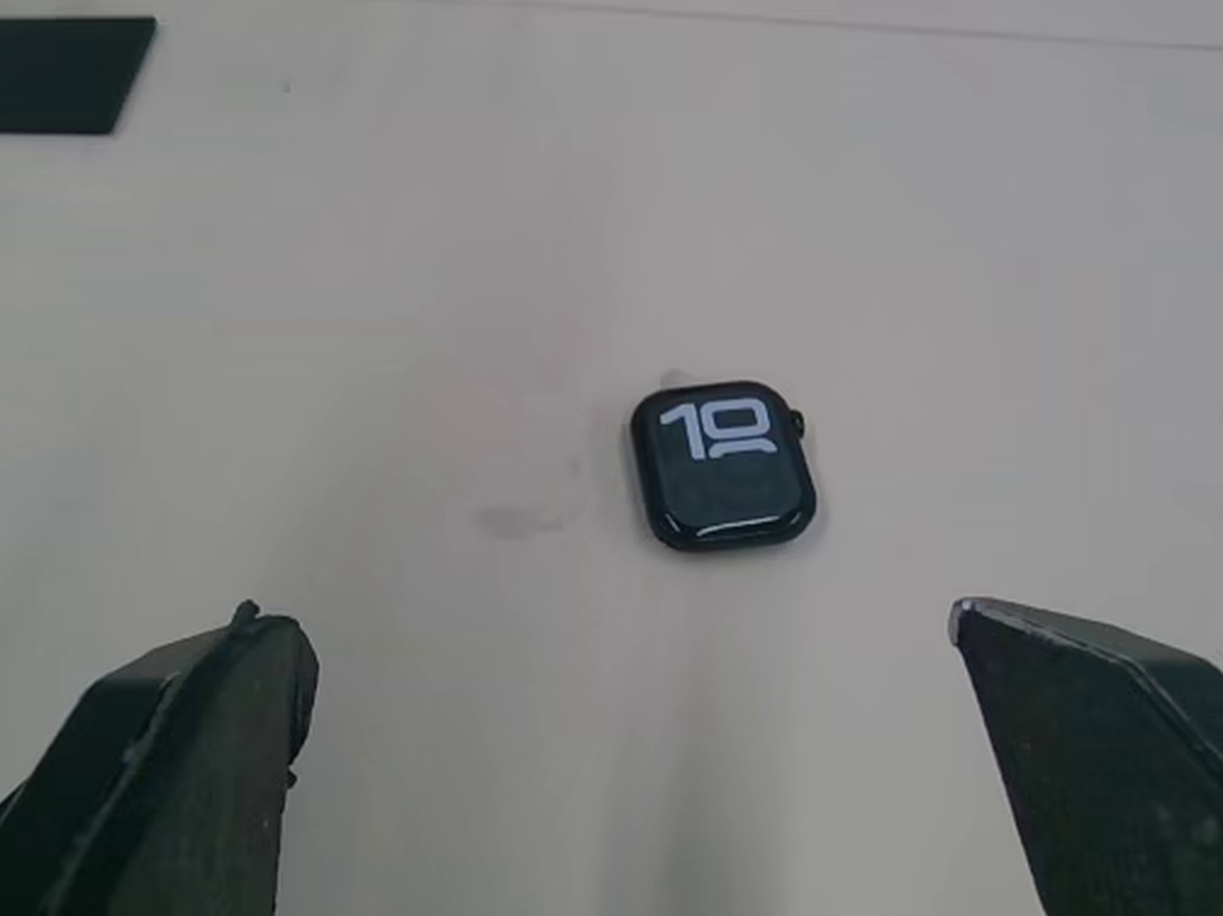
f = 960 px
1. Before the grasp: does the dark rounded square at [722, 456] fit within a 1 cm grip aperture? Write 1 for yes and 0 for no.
0
